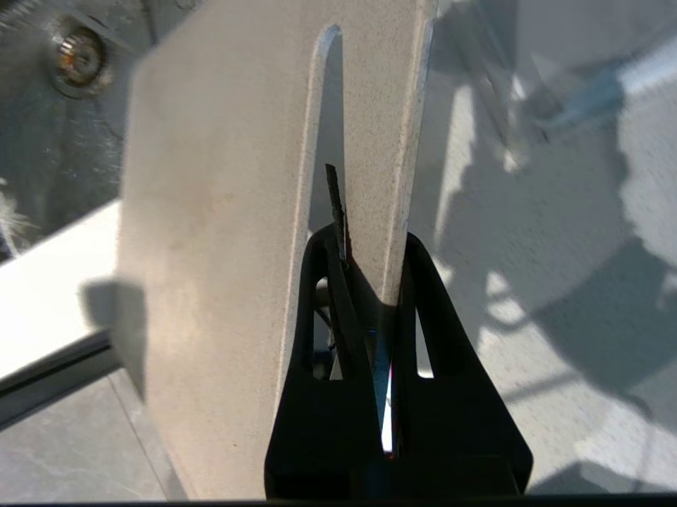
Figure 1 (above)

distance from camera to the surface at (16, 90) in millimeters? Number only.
645
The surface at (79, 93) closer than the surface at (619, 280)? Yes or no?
no
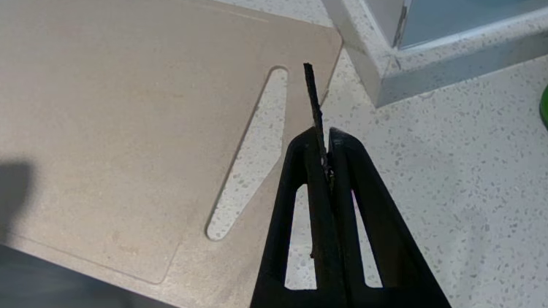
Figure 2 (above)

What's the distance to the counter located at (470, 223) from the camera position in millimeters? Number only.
327
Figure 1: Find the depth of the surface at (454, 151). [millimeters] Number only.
357
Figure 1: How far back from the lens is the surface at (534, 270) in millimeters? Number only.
363
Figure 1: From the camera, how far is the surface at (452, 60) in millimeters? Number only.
350
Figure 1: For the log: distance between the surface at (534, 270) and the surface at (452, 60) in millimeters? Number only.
176
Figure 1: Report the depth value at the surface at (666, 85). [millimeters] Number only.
335
